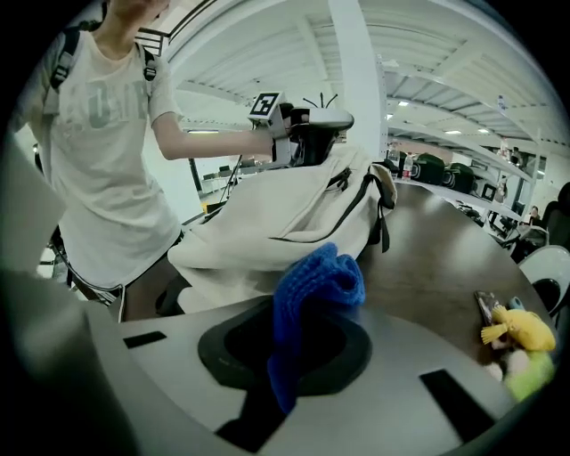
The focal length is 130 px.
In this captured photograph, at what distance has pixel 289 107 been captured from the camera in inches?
7.11

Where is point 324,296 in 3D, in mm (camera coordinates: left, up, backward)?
(-26, -48, -88)

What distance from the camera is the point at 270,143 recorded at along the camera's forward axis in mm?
231

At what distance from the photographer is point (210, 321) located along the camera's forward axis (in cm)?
6.1

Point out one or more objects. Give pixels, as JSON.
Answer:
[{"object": "cloth", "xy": [316, 280]}, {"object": "backpack", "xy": [295, 214]}]

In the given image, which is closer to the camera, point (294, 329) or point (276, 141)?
point (294, 329)

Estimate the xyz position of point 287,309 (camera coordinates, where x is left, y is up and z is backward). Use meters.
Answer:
(0.001, -0.055, -0.084)

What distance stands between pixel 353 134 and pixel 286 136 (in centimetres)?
78.2

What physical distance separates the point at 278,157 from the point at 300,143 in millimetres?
50

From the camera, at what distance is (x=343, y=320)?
6.3 centimetres

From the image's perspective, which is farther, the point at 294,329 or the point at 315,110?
the point at 315,110

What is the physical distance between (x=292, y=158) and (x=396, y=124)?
0.99 meters

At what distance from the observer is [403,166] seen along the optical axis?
0.79m

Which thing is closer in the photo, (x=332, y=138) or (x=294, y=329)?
(x=294, y=329)

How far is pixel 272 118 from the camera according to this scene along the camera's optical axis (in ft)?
0.61

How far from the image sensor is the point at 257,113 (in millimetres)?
193

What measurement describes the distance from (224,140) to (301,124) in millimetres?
160

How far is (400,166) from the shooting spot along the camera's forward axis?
80.4 cm
